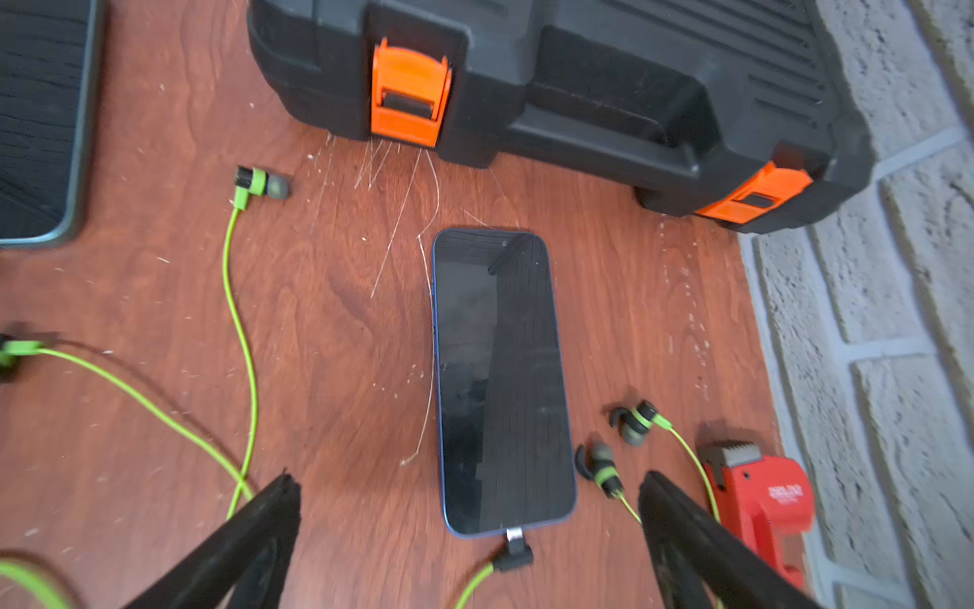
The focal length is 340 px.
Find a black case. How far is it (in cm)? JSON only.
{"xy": [579, 94], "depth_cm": 19.6}
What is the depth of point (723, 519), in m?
0.20
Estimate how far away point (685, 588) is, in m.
0.08
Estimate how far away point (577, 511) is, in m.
0.18
